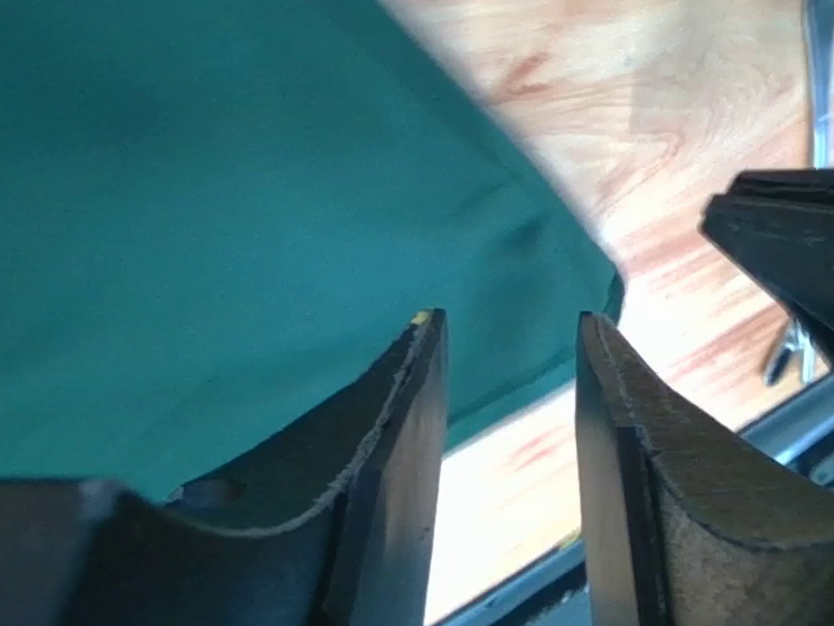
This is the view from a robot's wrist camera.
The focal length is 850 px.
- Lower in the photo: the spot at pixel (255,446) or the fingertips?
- the spot at pixel (255,446)
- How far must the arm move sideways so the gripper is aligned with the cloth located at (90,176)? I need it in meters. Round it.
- left: 0.08 m
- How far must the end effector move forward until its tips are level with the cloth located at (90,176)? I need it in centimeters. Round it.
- 3 cm
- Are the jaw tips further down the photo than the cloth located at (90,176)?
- yes
